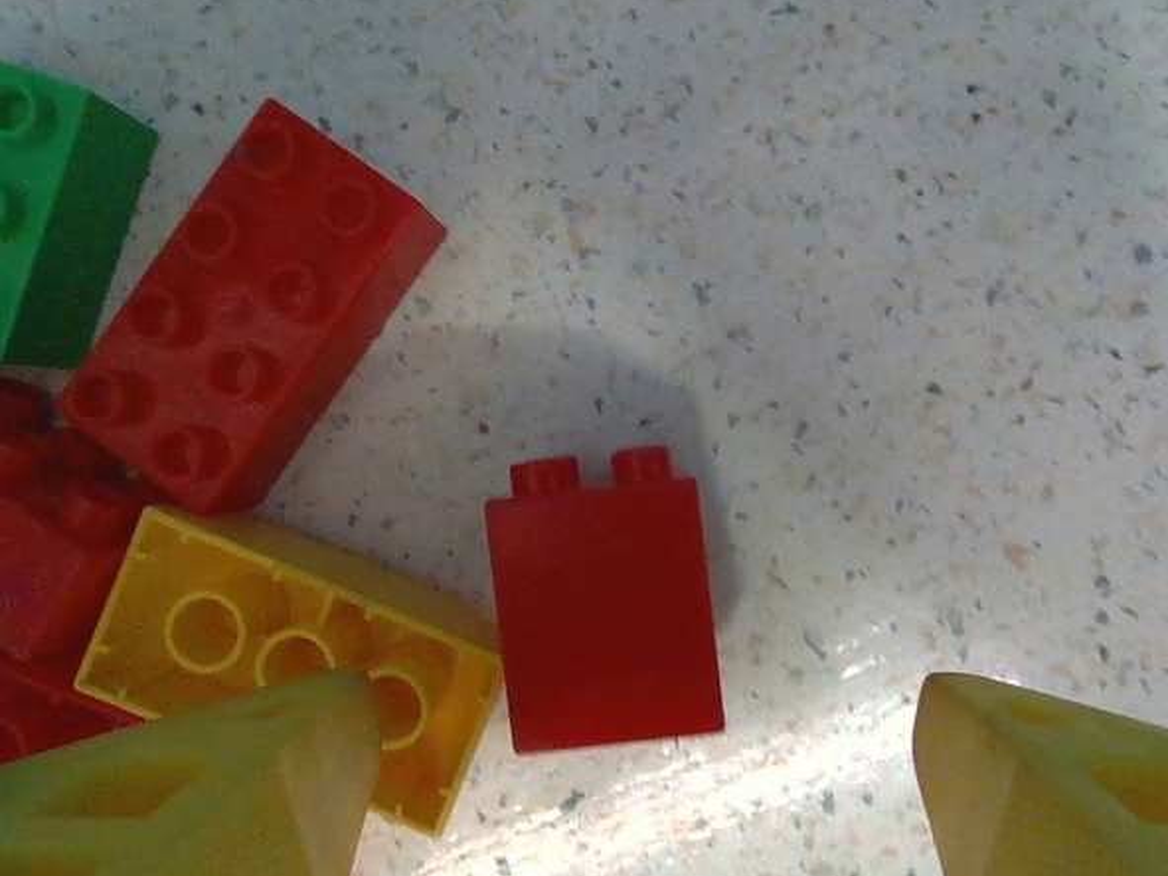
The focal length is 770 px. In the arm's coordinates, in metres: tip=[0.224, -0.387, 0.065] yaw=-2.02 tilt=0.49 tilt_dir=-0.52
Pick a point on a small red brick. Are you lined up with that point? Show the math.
Small red brick: at (605, 602)
Going straight down, the gripper lands at: (638, 669)
Error right in the image ~ -0.005 m
Error up in the image ~ 0.010 m
Image right, in the arm's axes = (cos(yaw), sin(yaw)) = (cos(-2.02), sin(-2.02)) = (-0.434, -0.901)
Image up, in the arm's axes = (-sin(yaw), cos(yaw)) = (0.901, -0.434)
Move = error right * image right + error up * image up = -0.005 * (-0.434, -0.901) + 0.010 * (0.901, -0.434) = (0.011, 0.000) m
New position = tip + move = (0.224, -0.387) + (0.011, 0.000) = (0.235, -0.387) m
Distance to move = sqrt(0.011**2 + 0.000**2) = 0.011 m
Lined up (within 0.02 m)? 0.011 < 0.02, so yes
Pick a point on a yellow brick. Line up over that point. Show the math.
Yellow brick: at (297, 651)
Going straight down, the gripper lands at: (638, 669)
Error right in the image ~ -0.056 m
Error up in the image ~ -0.001 m
Image right, in the arm's axes = (cos(yaw), sin(yaw)) = (cos(-2.02), sin(-2.02)) = (-0.434, -0.901)
Image up, in the arm's axes = (-sin(yaw), cos(yaw)) = (0.901, -0.434)
Move = error right * image right + error up * image up = -0.056 * (-0.434, -0.901) + (-0.001) * (0.901, -0.434) = (0.023, 0.051) m
New position = tip + move = (0.224, -0.387) + (0.023, 0.051) = (0.247, -0.336) m
Distance to move = sqrt(0.023**2 + 0.051**2) = 0.056 m
Lined up before moving (within 0.02 m)? 0.056 >= 0.02, so no
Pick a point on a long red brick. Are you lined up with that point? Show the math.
Long red brick: at (248, 305)
Going straight down, the gripper lands at: (638, 669)
Error right in the image ~ -0.064 m
Error up in the image ~ 0.056 m
Image right, in the arm's axes = (cos(yaw), sin(yaw)) = (cos(-2.02), sin(-2.02)) = (-0.434, -0.901)
Image up, in the arm's axes = (-sin(yaw), cos(yaw)) = (0.901, -0.434)
Move = error right * image right + error up * image up = -0.064 * (-0.434, -0.901) + 0.056 * (0.901, -0.434) = (0.078, 0.033) m
New position = tip + move = (0.224, -0.387) + (0.078, 0.033) = (0.302, -0.354) m
Distance to move = sqrt(0.078**2 + 0.033**2) = 0.085 m
Lined up (within 0.02 m)? 0.085 >= 0.02, so no
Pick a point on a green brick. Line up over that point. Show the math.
Green brick: at (60, 206)
Going straight down, the gripper lands at: (638, 669)
Error right in the image ~ -0.096 m
Error up in the image ~ 0.073 m
Image right, in the arm's axes = (cos(yaw), sin(yaw)) = (cos(-2.02), sin(-2.02)) = (-0.434, -0.901)
Image up, in the arm's axes = (-sin(yaw), cos(yaw)) = (0.901, -0.434)
Move = error right * image right + error up * image up = -0.096 * (-0.434, -0.901) + 0.073 * (0.901, -0.434) = (0.107, 0.055) m
New position = tip + move = (0.224, -0.387) + (0.107, 0.055) = (0.331, -0.332) m
Distance to move = sqrt(0.107**2 + 0.055**2) = 0.120 m
Lined up before moving (within 0.02 m)? 0.120 >= 0.02, so no
